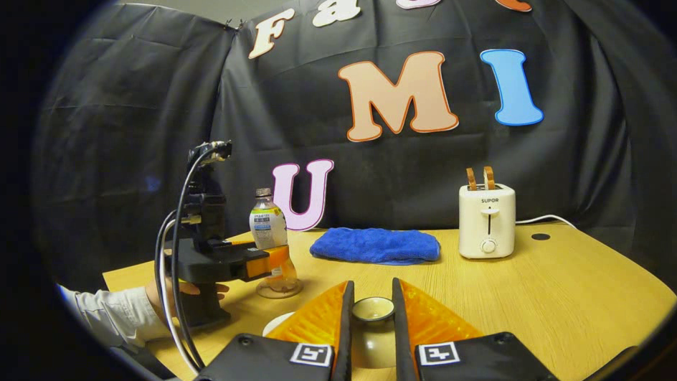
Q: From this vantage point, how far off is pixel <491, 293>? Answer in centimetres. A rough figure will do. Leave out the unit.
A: 27
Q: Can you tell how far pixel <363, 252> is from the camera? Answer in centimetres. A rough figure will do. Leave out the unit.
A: 53
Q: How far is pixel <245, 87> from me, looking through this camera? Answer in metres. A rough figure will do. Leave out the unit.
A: 1.05
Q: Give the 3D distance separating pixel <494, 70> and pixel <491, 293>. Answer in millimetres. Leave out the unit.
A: 745
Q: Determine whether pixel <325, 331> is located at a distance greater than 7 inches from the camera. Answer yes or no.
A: No.
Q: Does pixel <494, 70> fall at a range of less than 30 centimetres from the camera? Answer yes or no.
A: No.
